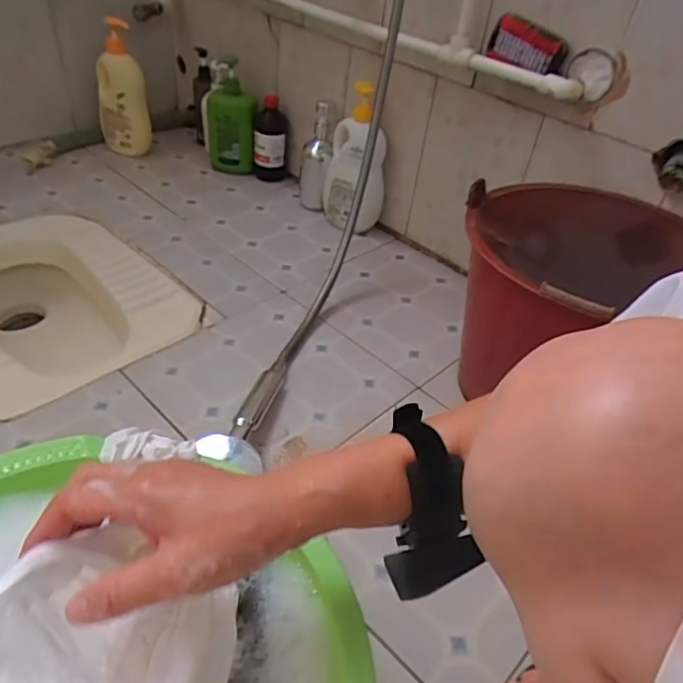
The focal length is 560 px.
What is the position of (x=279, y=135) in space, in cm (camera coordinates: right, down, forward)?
(-12.8, -42.4, 116.3)

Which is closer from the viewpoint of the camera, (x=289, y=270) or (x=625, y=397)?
(x=625, y=397)

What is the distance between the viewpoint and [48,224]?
1.040m

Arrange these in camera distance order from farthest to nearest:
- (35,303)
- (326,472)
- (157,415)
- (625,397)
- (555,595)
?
(35,303), (157,415), (326,472), (555,595), (625,397)

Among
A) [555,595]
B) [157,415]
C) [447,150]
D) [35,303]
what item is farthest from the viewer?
[35,303]

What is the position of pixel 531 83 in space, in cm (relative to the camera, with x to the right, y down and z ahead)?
(25.4, -34.4, 75.3)

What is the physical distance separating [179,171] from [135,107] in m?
0.151

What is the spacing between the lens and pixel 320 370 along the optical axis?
810mm

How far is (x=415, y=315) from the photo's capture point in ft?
3.127

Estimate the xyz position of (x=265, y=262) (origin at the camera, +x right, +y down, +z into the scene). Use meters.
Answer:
(-0.136, -0.141, 1.010)

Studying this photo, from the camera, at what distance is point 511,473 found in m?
0.213

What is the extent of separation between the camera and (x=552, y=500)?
20.2 centimetres

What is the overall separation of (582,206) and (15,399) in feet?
2.669

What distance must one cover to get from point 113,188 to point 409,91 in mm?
626

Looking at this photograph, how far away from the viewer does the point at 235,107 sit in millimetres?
1123

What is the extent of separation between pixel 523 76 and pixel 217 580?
725 mm

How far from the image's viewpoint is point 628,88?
747mm

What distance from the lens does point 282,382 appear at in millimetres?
784

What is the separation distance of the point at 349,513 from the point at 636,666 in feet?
0.538

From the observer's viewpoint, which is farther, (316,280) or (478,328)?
(316,280)

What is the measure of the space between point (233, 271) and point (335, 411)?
0.356m

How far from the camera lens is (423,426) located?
368 millimetres

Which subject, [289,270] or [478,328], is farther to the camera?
[289,270]
